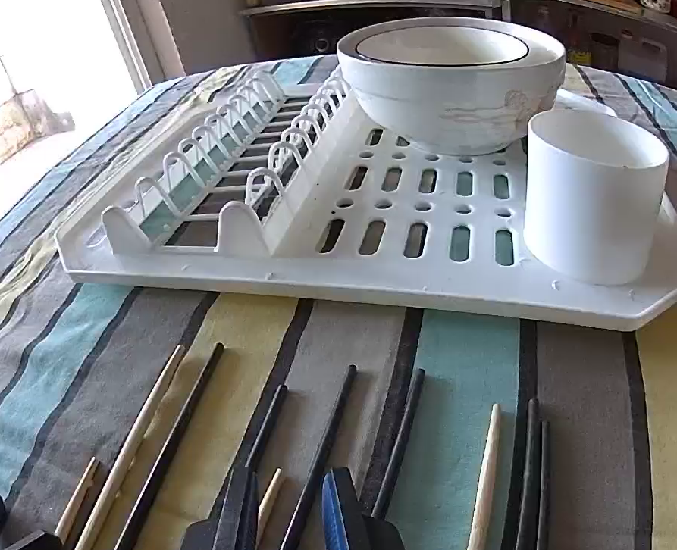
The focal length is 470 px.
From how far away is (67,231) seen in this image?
0.29 m

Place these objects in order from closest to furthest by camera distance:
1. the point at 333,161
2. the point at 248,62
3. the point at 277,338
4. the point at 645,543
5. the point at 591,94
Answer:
1. the point at 645,543
2. the point at 277,338
3. the point at 333,161
4. the point at 591,94
5. the point at 248,62

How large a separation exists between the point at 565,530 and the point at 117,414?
188 millimetres

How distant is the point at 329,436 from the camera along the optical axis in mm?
164

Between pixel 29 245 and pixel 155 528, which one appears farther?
pixel 29 245

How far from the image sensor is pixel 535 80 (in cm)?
23.7

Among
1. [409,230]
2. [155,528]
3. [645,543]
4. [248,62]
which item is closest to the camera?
[645,543]

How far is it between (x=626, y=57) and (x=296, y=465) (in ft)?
4.93

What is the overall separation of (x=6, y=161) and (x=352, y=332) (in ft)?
12.80

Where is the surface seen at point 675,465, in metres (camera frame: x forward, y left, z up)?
(0.135, -0.134, -0.064)

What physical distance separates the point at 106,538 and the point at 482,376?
0.16m

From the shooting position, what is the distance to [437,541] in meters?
0.13

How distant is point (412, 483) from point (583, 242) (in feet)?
0.41

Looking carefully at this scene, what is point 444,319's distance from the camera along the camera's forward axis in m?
0.20

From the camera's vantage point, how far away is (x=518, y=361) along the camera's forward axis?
181 millimetres

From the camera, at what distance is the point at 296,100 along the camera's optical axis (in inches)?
16.72

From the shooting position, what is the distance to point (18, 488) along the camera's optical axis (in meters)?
0.16

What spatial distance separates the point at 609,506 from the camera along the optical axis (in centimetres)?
13.0

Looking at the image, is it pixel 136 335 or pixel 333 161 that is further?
pixel 333 161

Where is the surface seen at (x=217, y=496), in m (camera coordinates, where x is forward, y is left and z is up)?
(0.152, 0.043, -0.080)

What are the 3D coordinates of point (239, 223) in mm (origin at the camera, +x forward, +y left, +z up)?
(229, 49, 27)

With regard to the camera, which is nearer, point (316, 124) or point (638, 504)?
point (638, 504)

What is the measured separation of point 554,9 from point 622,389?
1.40 m
